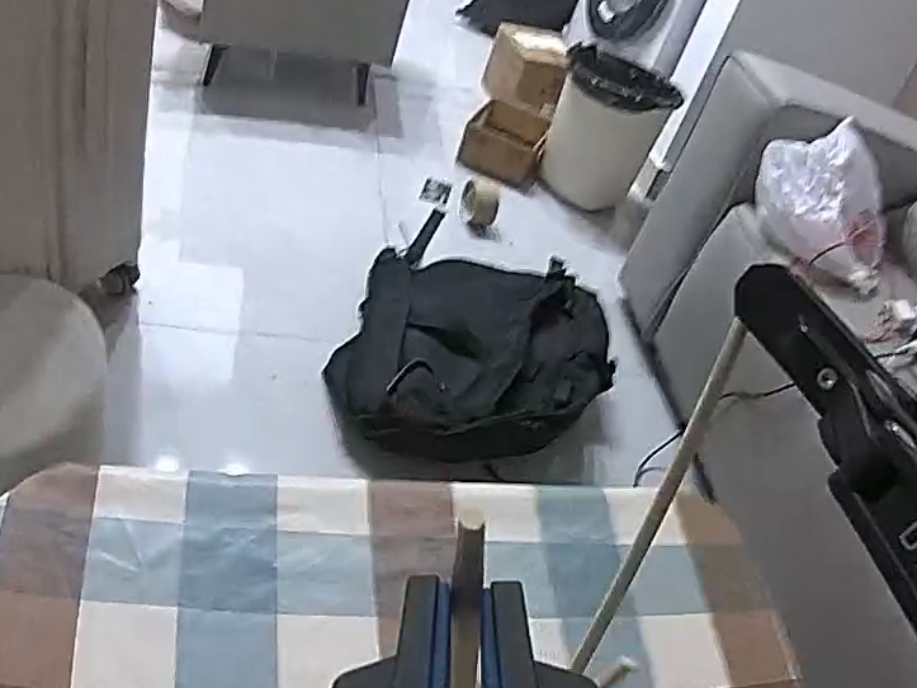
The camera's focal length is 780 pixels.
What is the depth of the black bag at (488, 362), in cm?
110.0
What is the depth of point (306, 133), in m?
1.511
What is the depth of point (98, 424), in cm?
78.6
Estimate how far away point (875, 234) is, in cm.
101.4
